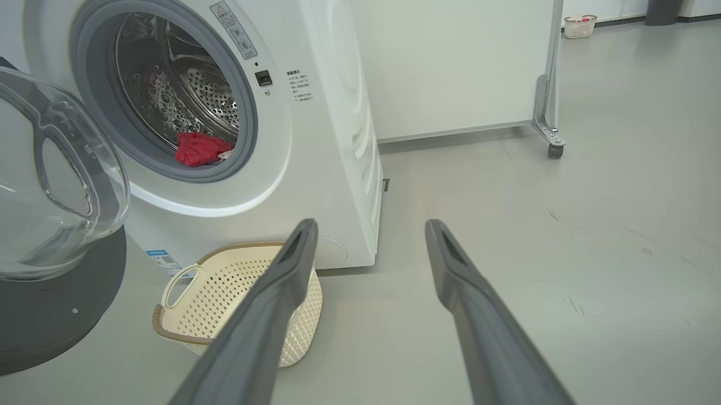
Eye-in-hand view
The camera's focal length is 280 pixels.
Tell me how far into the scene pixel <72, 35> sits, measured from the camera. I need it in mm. 391 millimeters
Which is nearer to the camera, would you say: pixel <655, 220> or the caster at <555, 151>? pixel <655, 220>
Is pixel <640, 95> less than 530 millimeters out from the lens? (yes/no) no
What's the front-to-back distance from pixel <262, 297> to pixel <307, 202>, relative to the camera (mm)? 451 millimeters
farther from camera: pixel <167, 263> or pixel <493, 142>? pixel <493, 142>
